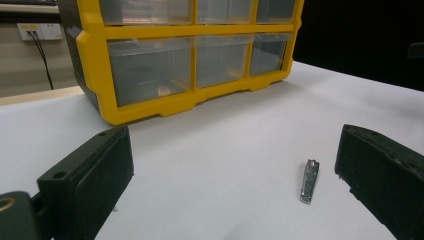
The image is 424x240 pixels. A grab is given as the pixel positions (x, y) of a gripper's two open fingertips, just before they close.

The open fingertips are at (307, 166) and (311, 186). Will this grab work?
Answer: No

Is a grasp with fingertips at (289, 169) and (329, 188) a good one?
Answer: Yes

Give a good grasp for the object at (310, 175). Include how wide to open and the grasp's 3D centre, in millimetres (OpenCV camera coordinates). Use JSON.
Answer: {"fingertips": [[290, 174], [327, 188]], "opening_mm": 35, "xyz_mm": [94, 60, 212]}

